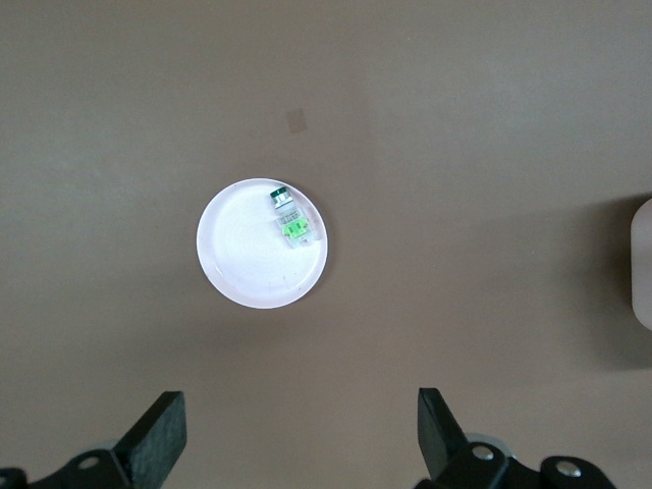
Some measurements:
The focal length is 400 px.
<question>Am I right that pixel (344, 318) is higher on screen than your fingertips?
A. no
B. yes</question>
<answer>B.</answer>
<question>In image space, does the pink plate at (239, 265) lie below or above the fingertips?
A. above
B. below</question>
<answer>A.</answer>
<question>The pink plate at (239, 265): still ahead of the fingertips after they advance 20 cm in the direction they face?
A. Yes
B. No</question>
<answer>A.</answer>
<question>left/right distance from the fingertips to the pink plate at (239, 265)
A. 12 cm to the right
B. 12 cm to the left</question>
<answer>B.</answer>
